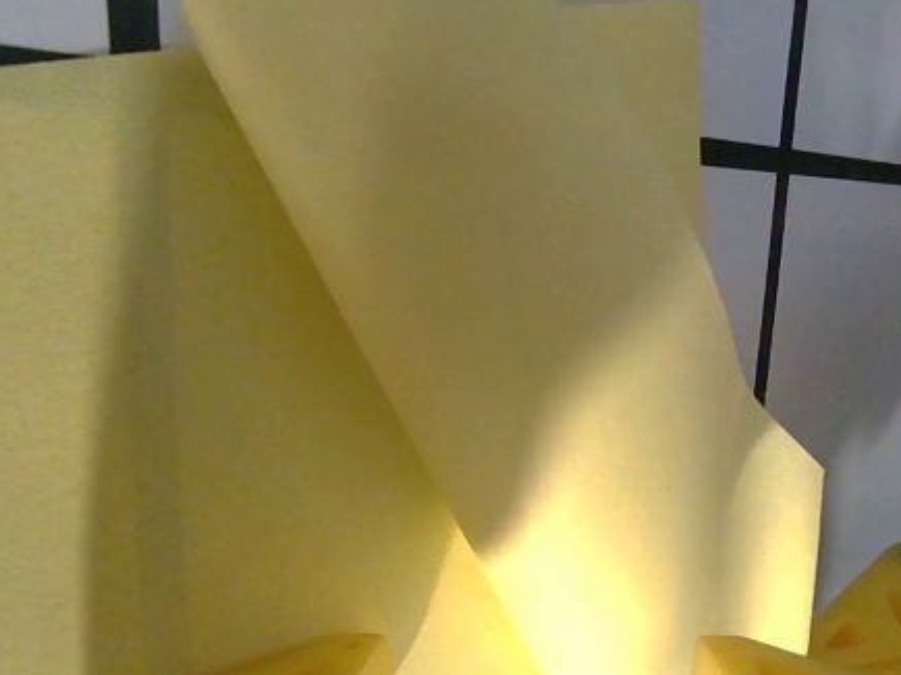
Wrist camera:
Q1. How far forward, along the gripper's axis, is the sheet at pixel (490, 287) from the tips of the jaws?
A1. ~0.009 metres

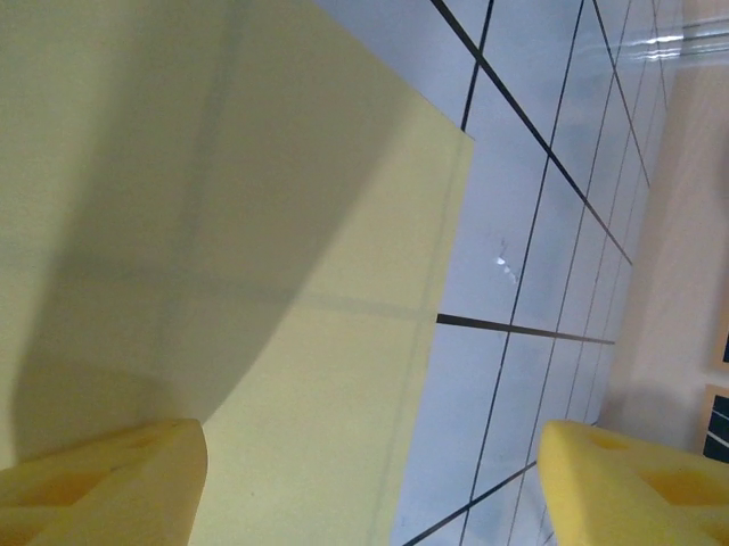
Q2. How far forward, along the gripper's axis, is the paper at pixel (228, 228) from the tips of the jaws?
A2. ~0.023 metres

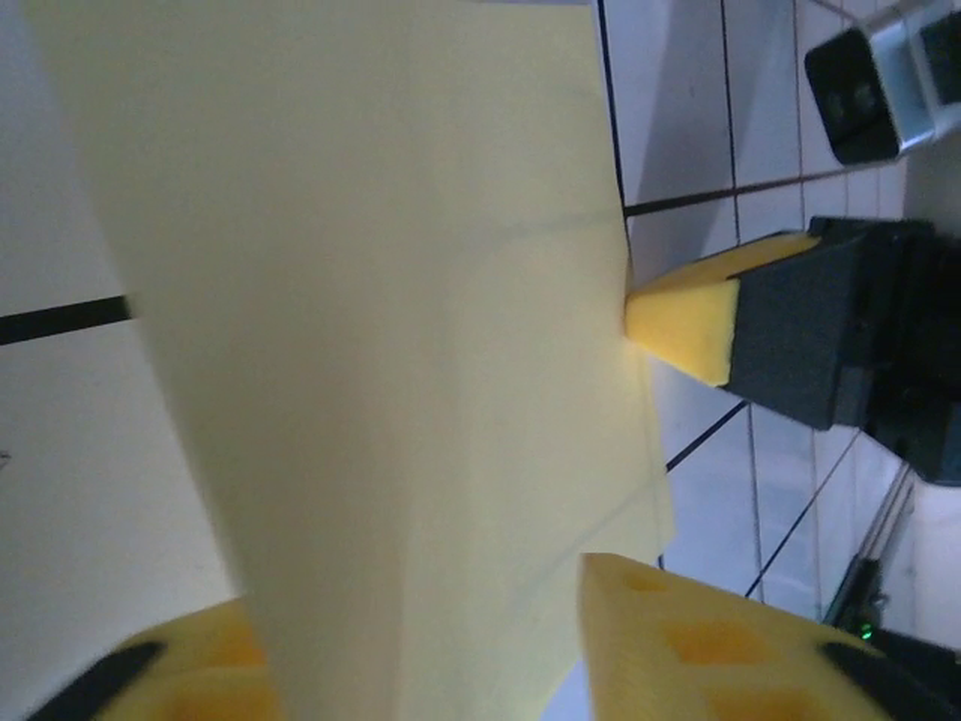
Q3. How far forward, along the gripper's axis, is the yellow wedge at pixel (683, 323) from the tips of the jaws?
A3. ~0.105 metres

